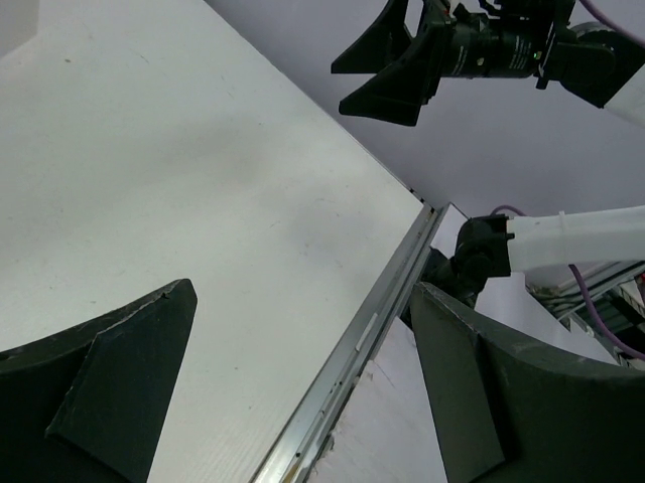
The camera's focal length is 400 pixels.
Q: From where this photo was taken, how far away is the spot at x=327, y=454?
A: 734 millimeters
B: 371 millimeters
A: B
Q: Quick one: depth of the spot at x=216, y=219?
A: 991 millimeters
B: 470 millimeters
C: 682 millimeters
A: B
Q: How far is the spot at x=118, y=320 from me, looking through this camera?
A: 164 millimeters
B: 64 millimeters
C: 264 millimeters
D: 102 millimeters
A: D
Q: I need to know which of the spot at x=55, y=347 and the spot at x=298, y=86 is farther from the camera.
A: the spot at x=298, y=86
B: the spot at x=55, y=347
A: A
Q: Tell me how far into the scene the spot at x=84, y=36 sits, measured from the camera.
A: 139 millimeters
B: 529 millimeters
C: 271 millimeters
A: B
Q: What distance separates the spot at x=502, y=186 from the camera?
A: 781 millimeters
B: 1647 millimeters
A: A
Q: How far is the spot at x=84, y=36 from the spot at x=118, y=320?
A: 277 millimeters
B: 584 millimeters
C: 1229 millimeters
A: B
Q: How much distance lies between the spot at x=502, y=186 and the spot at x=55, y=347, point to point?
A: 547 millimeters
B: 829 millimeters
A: B
